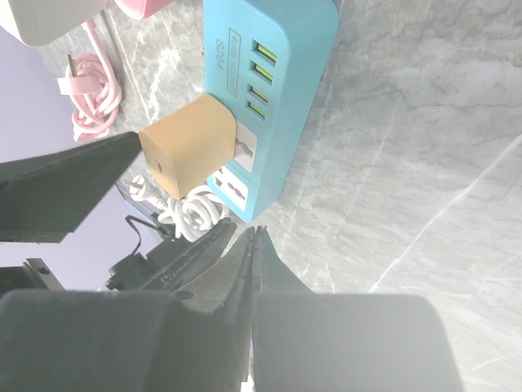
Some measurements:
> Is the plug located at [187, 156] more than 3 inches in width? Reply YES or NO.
NO.
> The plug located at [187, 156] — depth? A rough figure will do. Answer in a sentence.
The camera's distance to the plug located at [187, 156] comes out to 6 inches.
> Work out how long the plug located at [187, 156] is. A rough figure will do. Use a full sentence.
In the real world, the longest dimension of the plug located at [187, 156] is about 2 inches.
